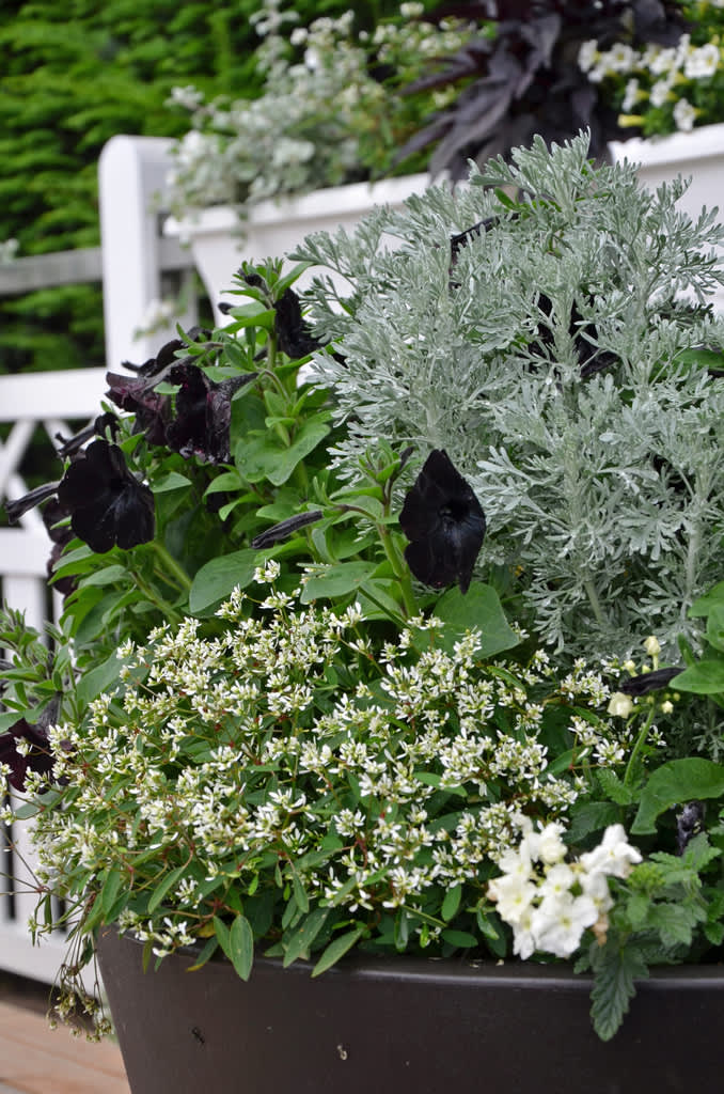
Let me know the depth of the white planter box located at 278,229. In m, please. Roughly is fine. 2.23 m
From this vantage point, how far off is the green leaf located at 614,986 in m? Roughly is fine. 0.84 m
Is the separation between the spot at 452,168 and the camera under 4 m? yes
